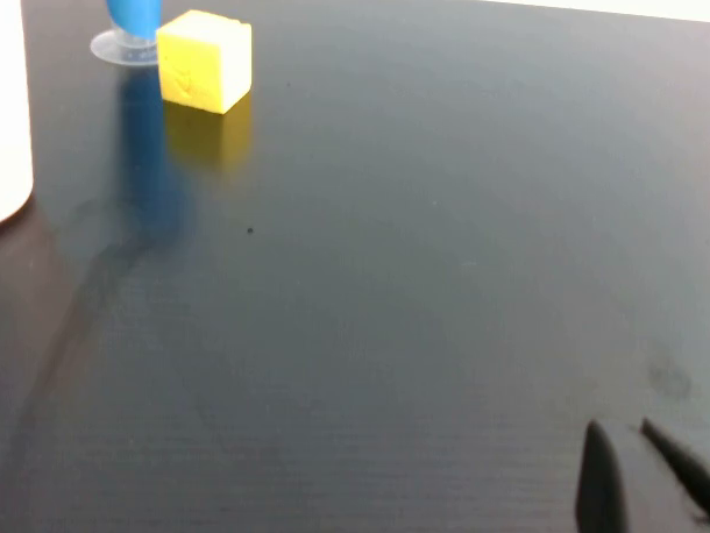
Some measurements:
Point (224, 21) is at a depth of thirty-seven centimetres.
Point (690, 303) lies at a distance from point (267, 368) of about sixteen centimetres.
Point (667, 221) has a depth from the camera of thirty-one centimetres.
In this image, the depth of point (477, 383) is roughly twenty-three centimetres.
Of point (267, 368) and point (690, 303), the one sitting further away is point (690, 303).
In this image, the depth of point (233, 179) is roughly thirty-one centimetres.
